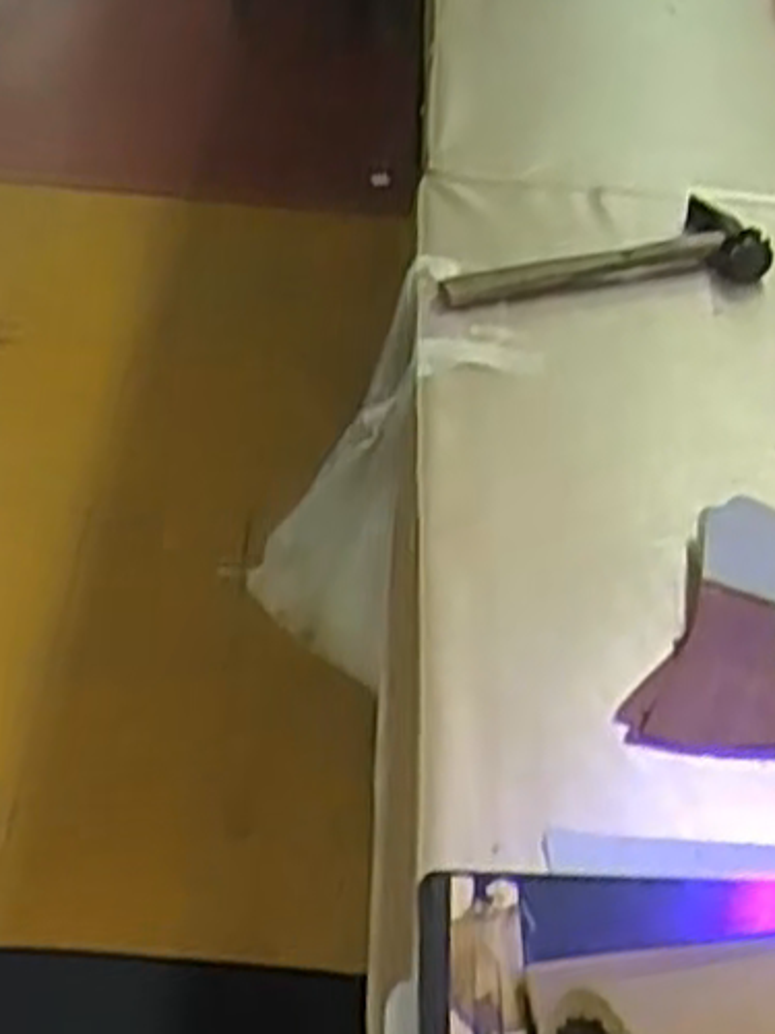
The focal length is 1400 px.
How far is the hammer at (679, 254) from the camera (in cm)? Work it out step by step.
Opposite edges: (437, 285), (774, 256)
Real size parallel to the image plane: about 24.2 cm
Apparent size = sqrt((774 - 437)^2 + (285 - 256)^2) = 338 px
Depth = focal length * real size / apparent size = 1400 * 24.2 / 338 = 100.2 cm
